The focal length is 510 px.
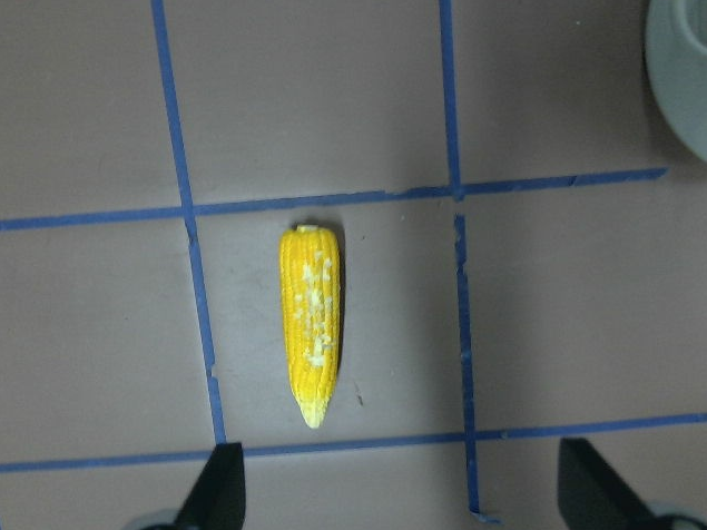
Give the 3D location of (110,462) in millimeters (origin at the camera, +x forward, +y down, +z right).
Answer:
(512, 196, -241)

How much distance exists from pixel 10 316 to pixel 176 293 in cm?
15.9

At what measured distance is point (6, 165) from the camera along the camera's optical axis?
0.456m

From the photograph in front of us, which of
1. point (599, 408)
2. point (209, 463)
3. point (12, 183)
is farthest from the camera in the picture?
point (599, 408)

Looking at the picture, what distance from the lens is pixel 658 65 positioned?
379 millimetres

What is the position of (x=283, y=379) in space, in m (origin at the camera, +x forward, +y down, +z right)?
(0.494, 0.109, -0.067)

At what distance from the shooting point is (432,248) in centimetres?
46.7

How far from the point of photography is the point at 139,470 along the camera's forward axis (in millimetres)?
513

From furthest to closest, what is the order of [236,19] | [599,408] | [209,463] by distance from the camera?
[599,408], [236,19], [209,463]

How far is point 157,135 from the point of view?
0.450 meters

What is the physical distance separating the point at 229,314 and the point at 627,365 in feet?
1.244

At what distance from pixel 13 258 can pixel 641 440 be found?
2.035 feet

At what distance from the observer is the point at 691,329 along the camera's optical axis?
47.9 cm

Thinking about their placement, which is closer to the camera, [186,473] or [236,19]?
[236,19]

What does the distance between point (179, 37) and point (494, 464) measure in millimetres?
489

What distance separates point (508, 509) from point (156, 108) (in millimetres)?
508

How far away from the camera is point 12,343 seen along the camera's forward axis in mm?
488

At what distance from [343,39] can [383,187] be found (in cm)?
12.8

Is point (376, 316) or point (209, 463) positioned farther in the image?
point (376, 316)

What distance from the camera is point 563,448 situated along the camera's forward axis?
0.142 m

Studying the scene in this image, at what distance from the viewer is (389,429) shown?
0.502 m

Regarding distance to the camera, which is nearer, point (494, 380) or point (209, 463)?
point (209, 463)

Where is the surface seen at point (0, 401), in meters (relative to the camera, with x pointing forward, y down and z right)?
(0.500, 0.132, -0.342)
